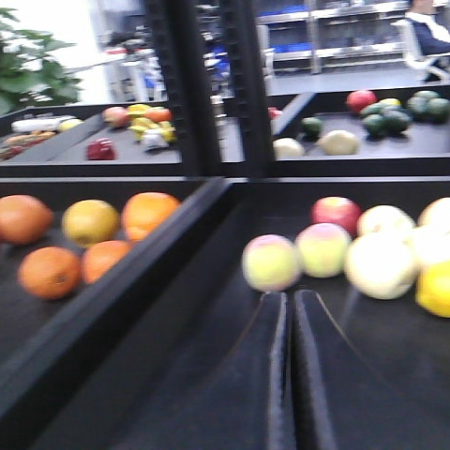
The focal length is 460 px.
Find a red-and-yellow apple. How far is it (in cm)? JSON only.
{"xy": [322, 243], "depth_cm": 62.8}
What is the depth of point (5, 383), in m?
0.413
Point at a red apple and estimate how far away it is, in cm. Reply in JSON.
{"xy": [341, 211], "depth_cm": 70.3}
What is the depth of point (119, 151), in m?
1.387
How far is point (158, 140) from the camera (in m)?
1.361
